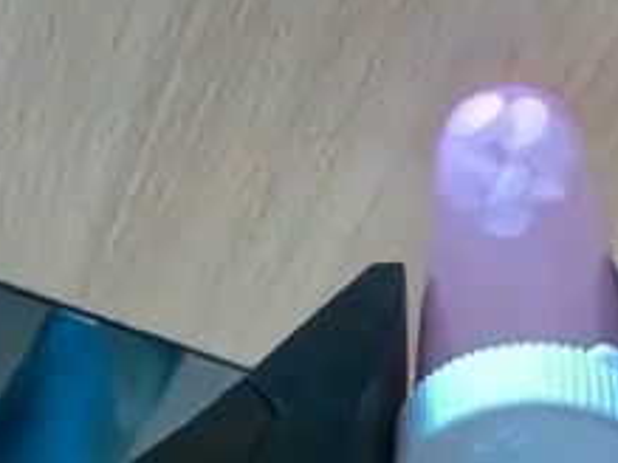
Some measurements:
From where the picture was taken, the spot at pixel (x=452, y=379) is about 8.2 centimetres away.
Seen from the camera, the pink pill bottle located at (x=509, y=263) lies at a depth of 9.6 centimetres.
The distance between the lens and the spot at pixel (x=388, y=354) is 8.6 centimetres.
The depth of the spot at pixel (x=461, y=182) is 11.5 centimetres.
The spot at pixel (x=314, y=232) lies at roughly 15.4 centimetres from the camera.
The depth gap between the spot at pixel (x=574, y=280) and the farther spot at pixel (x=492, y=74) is 3.9 centimetres.
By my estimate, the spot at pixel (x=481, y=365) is 8.2 centimetres from the camera.
